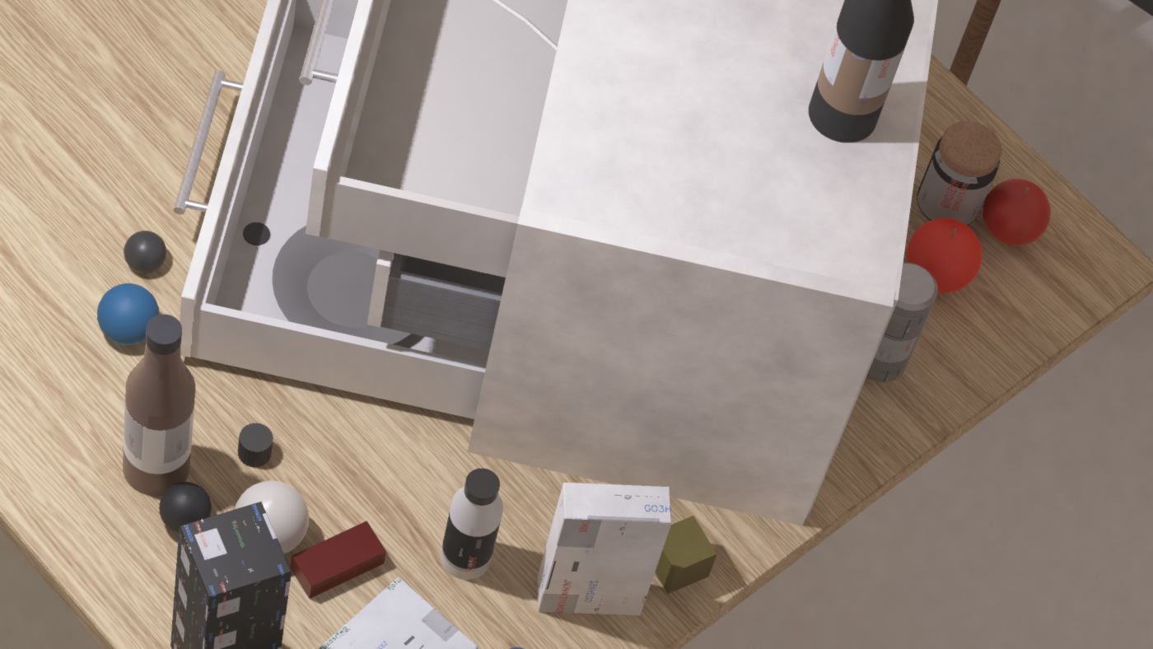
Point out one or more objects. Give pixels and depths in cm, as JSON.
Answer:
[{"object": "bottle", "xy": [473, 525], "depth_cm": 271.5}, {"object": "box", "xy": [603, 548], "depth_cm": 269.2}]

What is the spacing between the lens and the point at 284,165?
298.8 centimetres

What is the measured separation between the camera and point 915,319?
113.30 inches

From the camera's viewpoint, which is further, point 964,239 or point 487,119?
point 964,239

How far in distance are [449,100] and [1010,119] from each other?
153.4 cm

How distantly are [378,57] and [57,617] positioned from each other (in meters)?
1.040

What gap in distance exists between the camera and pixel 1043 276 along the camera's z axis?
306.8 cm

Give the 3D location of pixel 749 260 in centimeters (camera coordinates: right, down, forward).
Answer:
(14.3, -5.3, 257.2)

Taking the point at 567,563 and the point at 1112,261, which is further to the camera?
the point at 1112,261

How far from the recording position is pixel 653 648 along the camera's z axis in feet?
9.132

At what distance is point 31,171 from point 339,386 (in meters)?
0.377

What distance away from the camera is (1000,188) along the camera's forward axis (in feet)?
10.016

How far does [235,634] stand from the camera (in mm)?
2584

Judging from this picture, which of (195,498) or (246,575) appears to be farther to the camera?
(195,498)

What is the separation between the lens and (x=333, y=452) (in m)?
2.846

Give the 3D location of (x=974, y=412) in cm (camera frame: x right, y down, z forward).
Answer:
(37.8, 8.3, 297.0)

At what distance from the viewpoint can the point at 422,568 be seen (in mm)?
2794

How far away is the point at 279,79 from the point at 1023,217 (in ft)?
2.413
